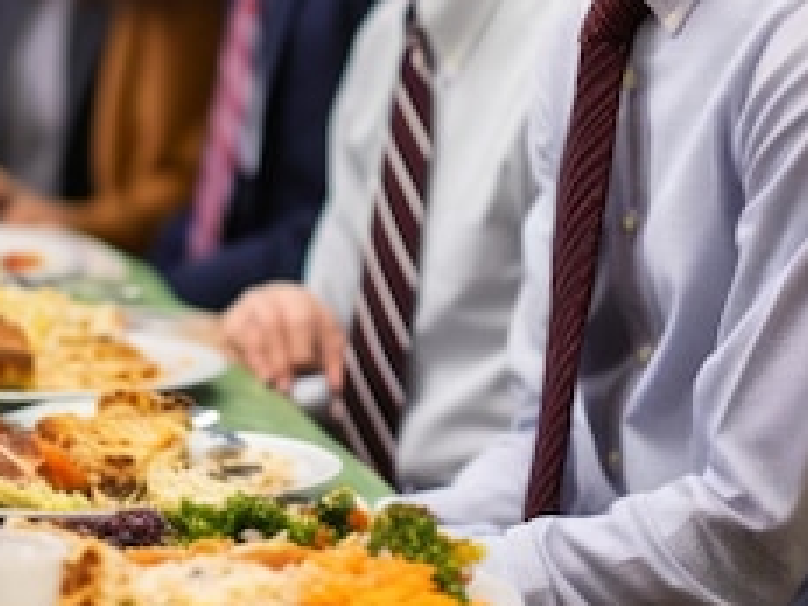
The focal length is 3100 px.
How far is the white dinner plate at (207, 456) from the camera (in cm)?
234.8
